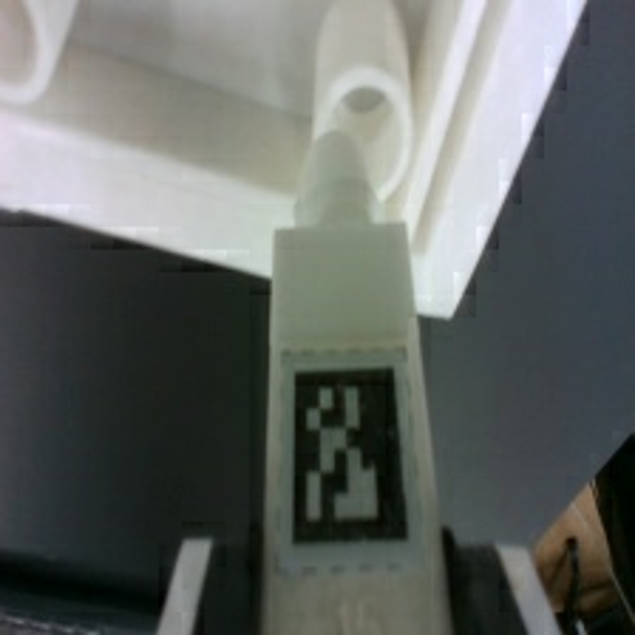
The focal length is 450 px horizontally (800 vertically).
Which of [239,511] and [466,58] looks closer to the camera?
[466,58]

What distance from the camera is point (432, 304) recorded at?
0.19m

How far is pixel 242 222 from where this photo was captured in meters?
0.17

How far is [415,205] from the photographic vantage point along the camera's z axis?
16.5 centimetres

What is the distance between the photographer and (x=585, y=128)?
181mm

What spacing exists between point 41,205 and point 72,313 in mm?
84

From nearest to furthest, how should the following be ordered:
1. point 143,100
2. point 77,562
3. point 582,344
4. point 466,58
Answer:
point 466,58
point 143,100
point 582,344
point 77,562

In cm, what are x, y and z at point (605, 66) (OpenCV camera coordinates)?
(10.6, -5.2, 16.8)

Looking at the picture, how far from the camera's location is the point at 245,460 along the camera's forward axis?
12.25 inches

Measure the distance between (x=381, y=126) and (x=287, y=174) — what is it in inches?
1.38

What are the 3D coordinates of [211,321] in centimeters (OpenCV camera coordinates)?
(-6.0, 0.3, 24.3)

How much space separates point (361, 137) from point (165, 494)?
247mm

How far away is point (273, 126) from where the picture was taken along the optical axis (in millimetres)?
170

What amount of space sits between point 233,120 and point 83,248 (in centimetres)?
10.1

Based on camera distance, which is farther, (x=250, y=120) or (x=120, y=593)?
(x=120, y=593)

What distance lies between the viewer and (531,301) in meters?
0.23

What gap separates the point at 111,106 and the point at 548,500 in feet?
1.03

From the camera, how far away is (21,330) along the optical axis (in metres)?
0.25

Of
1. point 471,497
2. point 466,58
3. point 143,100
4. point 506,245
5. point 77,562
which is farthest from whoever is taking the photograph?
point 77,562

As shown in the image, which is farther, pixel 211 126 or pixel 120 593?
pixel 120 593

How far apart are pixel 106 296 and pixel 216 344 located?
0.06 metres

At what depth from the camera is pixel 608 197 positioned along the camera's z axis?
0.20m

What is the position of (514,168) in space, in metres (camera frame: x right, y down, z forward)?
(0.065, -0.028, 0.153)
